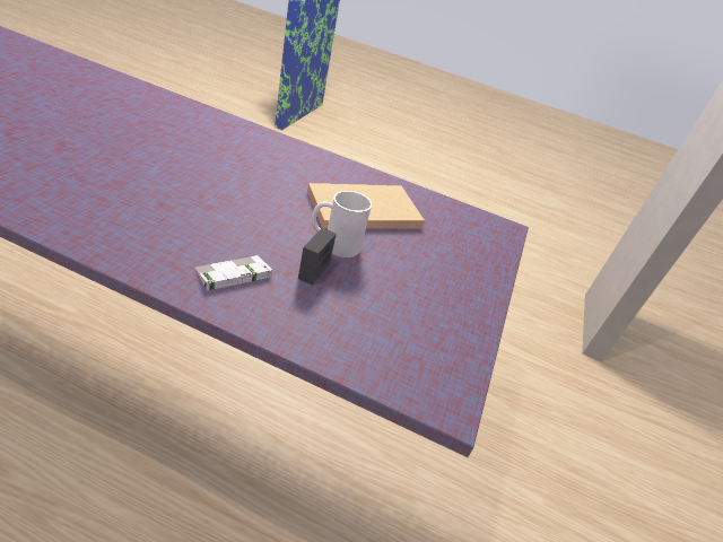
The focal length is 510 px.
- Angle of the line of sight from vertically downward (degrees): 53
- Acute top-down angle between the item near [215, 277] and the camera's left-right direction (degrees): 32
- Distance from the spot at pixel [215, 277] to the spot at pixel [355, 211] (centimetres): 29.0
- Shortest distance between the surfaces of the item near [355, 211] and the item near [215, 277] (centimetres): 13.2
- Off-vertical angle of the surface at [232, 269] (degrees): 75
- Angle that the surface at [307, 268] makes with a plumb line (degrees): 0
